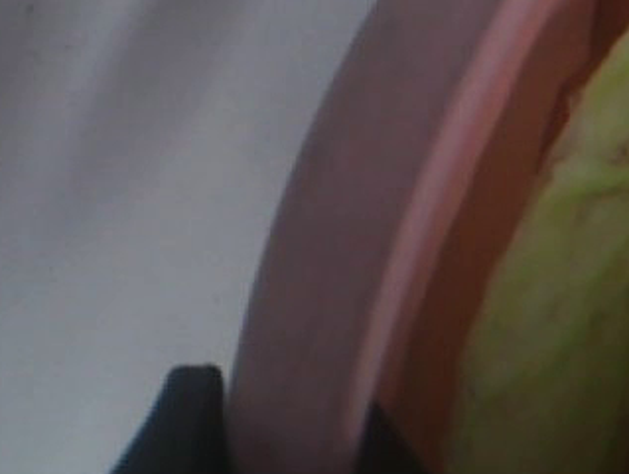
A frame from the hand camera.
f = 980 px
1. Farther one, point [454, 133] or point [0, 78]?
Point [0, 78]
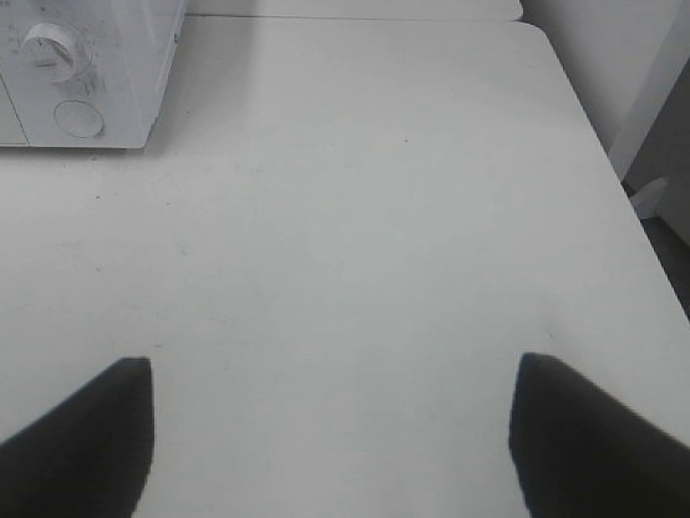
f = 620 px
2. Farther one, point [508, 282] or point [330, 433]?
Point [508, 282]
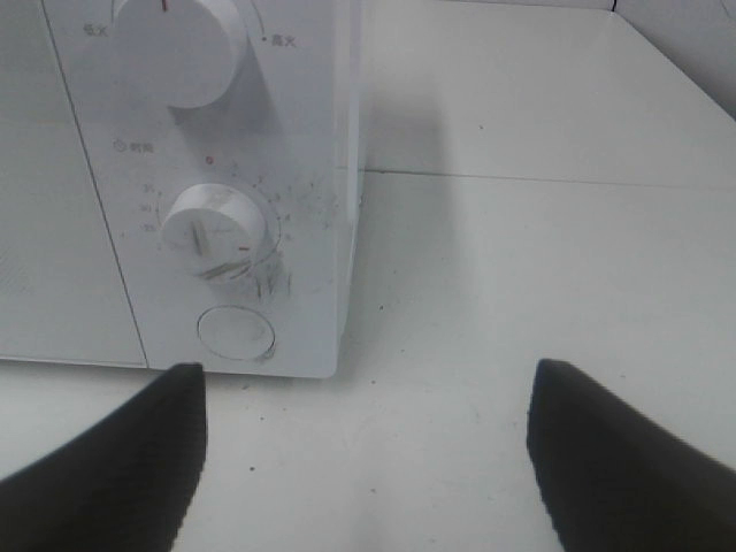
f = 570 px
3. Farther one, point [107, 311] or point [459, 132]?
Point [459, 132]
